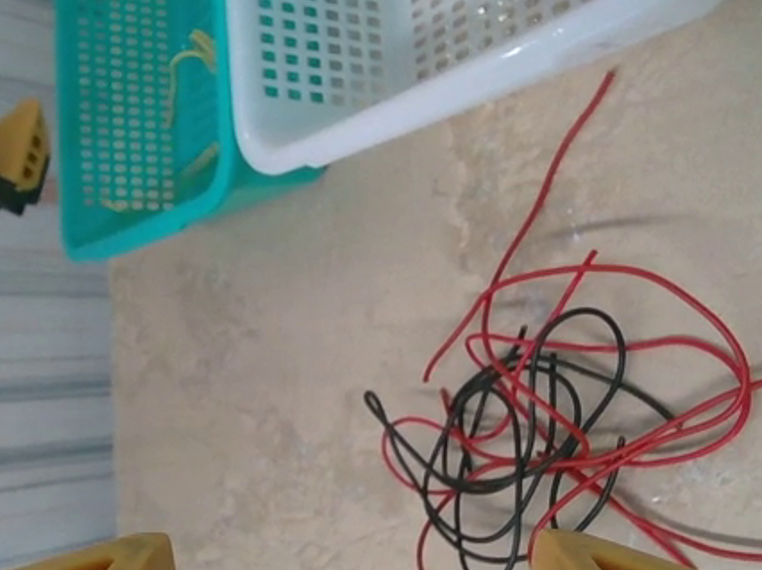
**Question:** how much further forward from the gripper tips to the white basket near column 394, row 6
(in inches)
**Answer:** Roughly 15.9 in.

**Question:** Lateral shift needed to align the end effector with the white basket near column 394, row 6? (in inches)
**Answer:** 0.9 in to the right.

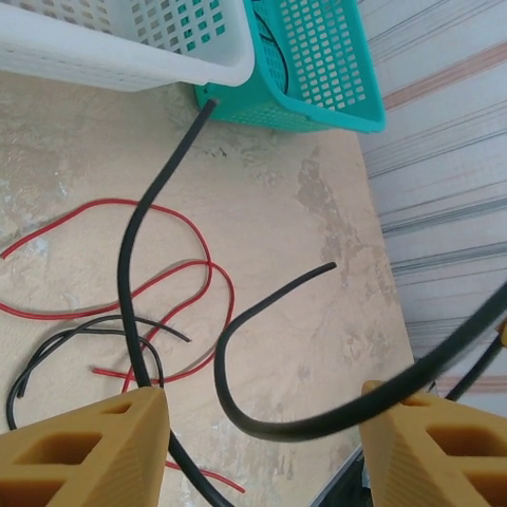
**Question:** how much further forward from the gripper tips to the white basket near column 118, row 44
(in inches)
**Answer:** Roughly 6.7 in.

**Question:** Lateral shift needed to align the end effector with the white basket near column 118, row 44? (in inches)
**Answer:** 2.9 in to the left.

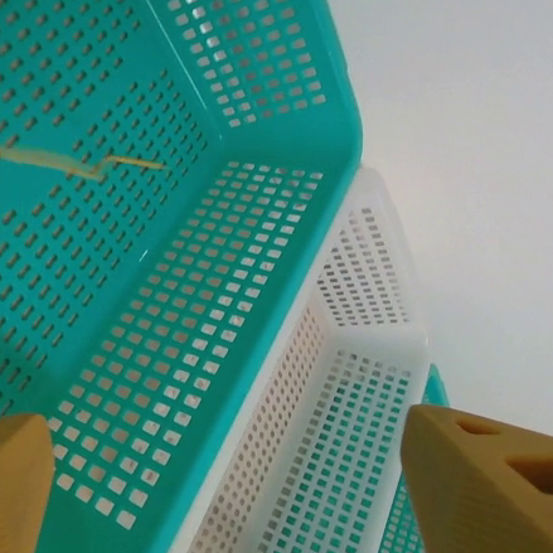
**Question:** how much further forward from the gripper tips to the white basket near column 302, row 480
(in inches)
**Answer:** Roughly 10.0 in.

**Question:** Lateral shift needed to align the end effector with the white basket near column 302, row 480? (in inches)
**Answer:** 3.1 in to the right.

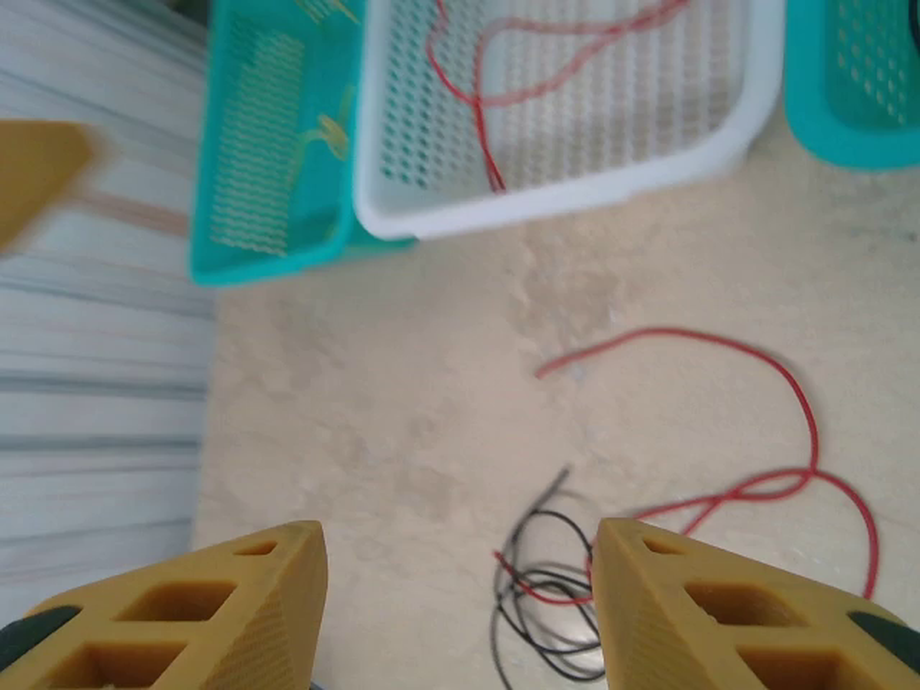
**Question:** how much further forward from the gripper tips to the white basket near column 666, row 108
(in inches)
**Answer:** Roughly 12.5 in.

**Question:** Lateral shift needed to align the end effector with the white basket near column 666, row 108? (in inches)
**Answer:** 5.0 in to the right.

